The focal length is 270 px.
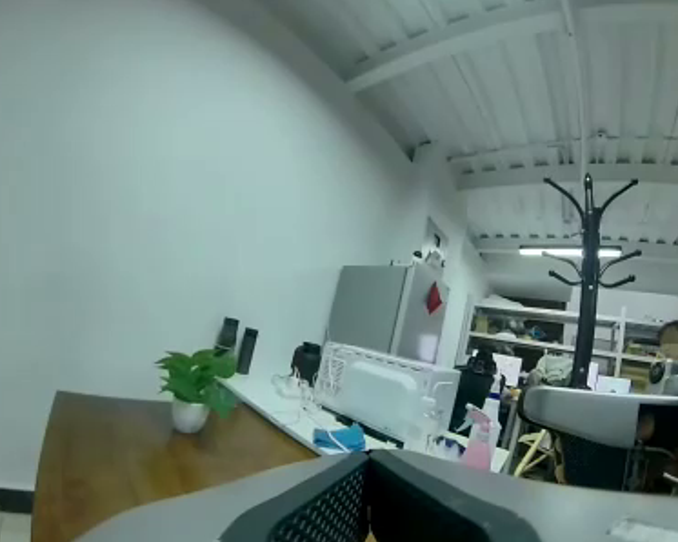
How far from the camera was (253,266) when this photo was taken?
4.170 feet

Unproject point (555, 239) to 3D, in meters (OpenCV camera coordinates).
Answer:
(2.684, -0.463, 2.898)

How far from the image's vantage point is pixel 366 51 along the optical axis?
1.545 m

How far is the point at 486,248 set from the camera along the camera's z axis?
3.424 metres

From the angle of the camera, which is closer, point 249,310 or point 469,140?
point 249,310

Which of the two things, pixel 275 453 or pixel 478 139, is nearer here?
pixel 275 453

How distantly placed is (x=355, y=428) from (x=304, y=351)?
1.663 ft

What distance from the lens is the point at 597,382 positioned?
196.5cm

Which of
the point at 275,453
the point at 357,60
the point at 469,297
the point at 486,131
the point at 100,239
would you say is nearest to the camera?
the point at 275,453

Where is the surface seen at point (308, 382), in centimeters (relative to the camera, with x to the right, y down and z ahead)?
(-13.0, 45.4, 106.1)

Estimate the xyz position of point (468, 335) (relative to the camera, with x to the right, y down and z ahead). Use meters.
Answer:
(1.668, 0.815, 3.268)

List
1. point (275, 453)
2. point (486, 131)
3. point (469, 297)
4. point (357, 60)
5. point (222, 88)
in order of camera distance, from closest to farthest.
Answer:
1. point (275, 453)
2. point (222, 88)
3. point (357, 60)
4. point (486, 131)
5. point (469, 297)

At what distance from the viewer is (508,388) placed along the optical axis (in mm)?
2379

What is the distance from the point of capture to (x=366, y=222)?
1848 mm

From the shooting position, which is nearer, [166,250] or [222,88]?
[166,250]

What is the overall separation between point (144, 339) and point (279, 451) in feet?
2.369

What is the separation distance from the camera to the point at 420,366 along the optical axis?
73.5cm

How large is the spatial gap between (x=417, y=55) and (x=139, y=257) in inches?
66.42

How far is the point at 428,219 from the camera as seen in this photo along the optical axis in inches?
80.64

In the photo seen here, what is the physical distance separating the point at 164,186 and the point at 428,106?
179.5cm

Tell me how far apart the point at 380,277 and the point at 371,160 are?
89.6cm

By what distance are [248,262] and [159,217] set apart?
0.429 m

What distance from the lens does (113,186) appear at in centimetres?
84.4
